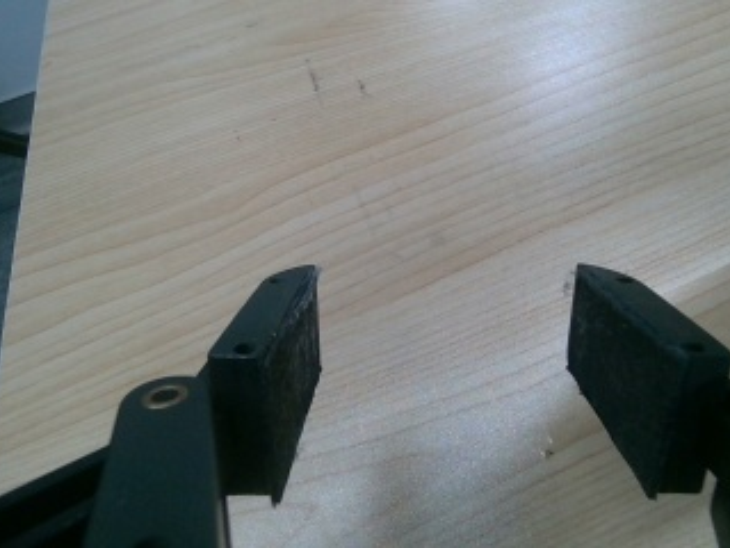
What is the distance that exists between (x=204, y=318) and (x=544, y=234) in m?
0.127

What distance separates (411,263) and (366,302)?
0.022 metres

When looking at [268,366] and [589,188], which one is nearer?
[268,366]

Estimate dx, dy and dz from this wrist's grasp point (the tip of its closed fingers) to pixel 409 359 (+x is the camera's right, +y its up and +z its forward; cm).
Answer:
(-0.2, -2.0, 4.6)

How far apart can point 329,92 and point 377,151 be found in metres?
0.052

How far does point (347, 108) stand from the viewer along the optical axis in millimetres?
234

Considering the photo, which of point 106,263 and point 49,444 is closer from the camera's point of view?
point 49,444

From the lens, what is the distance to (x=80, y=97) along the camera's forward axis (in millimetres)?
284

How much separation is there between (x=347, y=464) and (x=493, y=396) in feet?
0.156

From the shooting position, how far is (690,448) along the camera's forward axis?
0.229 feet

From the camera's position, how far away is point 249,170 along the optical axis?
0.224 meters

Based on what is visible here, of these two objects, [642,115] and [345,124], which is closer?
[642,115]

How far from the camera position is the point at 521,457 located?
5.33 inches

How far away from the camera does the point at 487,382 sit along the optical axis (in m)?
0.149

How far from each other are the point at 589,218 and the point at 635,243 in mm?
18

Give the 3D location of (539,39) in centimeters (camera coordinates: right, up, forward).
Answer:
(8.5, 11.4, 23.5)

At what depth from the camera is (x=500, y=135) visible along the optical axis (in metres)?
0.205

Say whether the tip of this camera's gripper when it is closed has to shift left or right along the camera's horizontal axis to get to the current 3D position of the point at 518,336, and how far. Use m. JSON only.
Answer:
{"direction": "right", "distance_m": 0.032}

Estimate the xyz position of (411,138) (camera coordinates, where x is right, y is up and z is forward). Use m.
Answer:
(0.021, 0.059, 0.215)

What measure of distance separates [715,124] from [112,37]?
0.334 m

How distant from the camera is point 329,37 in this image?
270 mm

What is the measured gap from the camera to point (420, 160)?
0.675ft

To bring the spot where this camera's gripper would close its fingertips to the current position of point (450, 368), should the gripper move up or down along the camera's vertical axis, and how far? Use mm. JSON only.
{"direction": "down", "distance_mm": 22}

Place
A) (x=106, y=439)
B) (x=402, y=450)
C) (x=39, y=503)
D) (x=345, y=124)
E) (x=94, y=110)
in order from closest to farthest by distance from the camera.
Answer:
1. (x=39, y=503)
2. (x=402, y=450)
3. (x=106, y=439)
4. (x=345, y=124)
5. (x=94, y=110)

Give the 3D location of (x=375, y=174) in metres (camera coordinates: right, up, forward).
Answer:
(0.005, 0.041, 0.207)

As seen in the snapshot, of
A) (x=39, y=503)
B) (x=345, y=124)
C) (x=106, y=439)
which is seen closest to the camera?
(x=39, y=503)

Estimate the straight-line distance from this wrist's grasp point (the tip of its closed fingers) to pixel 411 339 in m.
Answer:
0.052
